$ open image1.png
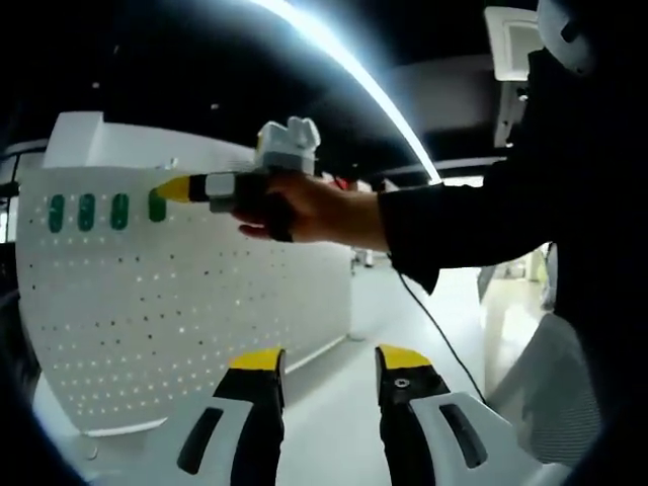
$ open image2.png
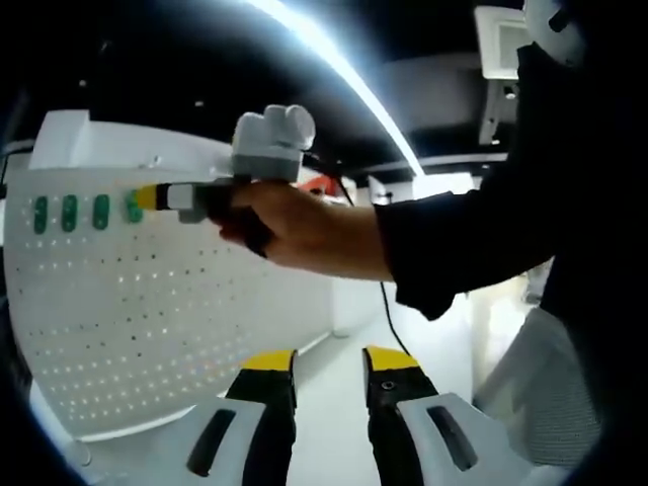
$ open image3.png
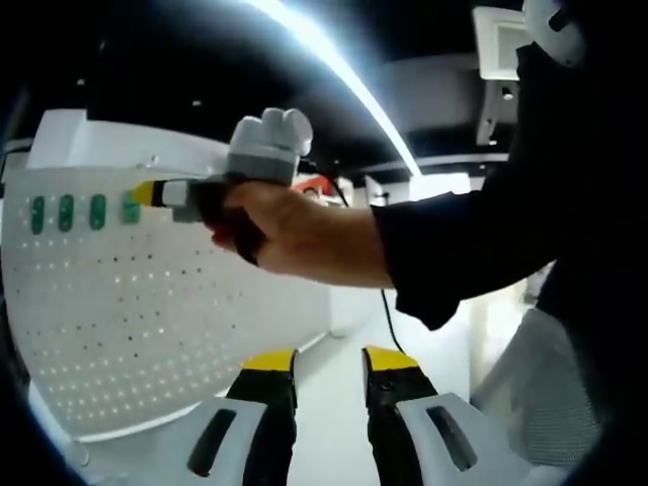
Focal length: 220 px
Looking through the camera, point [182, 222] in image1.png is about 0.24 metres away.
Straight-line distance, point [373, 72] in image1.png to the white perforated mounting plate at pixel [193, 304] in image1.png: 2.81 metres.
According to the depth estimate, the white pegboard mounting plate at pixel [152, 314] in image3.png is 0.20 metres from the camera.
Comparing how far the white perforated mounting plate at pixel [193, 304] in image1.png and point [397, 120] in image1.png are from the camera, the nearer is the white perforated mounting plate at pixel [193, 304] in image1.png.
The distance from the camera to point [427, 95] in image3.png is 2.22 metres.
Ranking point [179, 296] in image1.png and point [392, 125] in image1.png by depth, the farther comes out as point [392, 125] in image1.png.
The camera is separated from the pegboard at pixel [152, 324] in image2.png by 0.20 metres.
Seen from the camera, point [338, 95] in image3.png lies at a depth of 2.30 metres.
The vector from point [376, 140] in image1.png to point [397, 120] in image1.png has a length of 1.14 metres.
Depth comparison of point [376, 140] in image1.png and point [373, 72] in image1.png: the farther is point [376, 140] in image1.png.
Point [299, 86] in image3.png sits 2.04 metres from the camera.
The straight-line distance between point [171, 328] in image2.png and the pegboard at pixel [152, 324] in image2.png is 0.03 metres.
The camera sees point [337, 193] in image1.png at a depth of 0.23 metres.
